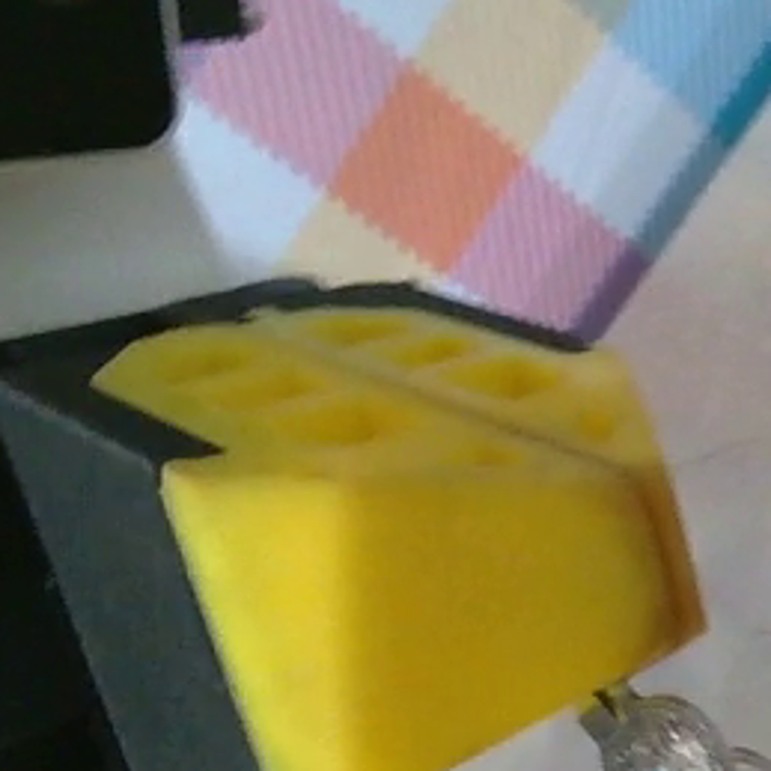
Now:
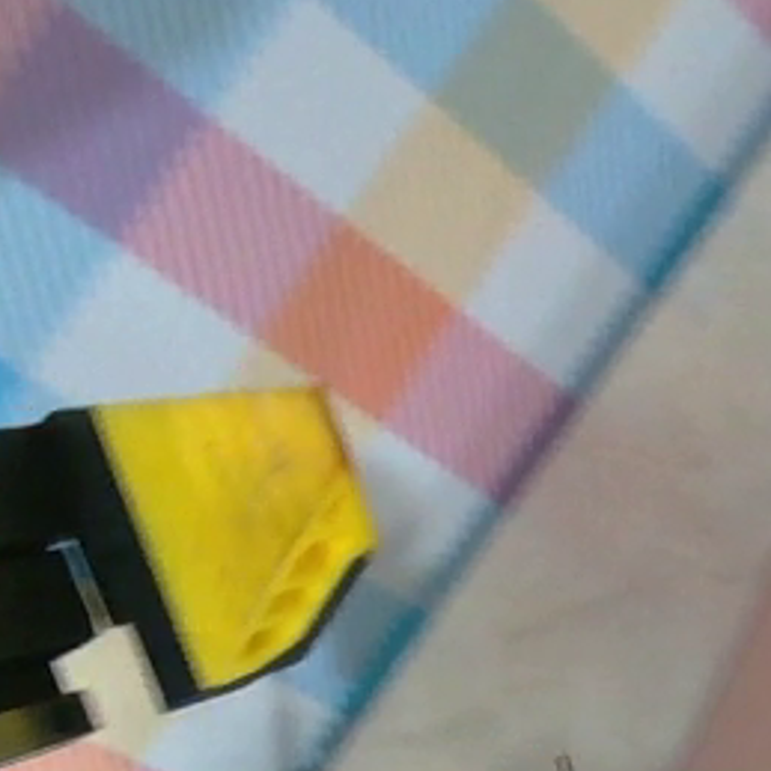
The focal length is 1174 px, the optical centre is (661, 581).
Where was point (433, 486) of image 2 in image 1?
hidden
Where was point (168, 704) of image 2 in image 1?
hidden
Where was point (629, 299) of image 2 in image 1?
[699, 150]
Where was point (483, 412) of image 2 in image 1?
[550, 268]
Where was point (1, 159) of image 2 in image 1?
out of view
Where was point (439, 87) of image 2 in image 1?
out of view
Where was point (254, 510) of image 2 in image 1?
hidden
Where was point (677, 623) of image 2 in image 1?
[769, 488]
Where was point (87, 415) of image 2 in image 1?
moved
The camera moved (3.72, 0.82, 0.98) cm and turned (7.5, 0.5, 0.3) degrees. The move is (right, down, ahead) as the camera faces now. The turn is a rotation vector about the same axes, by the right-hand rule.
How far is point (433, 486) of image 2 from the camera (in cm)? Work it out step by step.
Same point in image 1: hidden, so can't triangulate
Depth by eye ≈ 76.0 cm
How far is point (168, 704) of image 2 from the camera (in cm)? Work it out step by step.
Same point in image 1: hidden, so can't triangulate
Depth by eye ≈ 22.7 cm
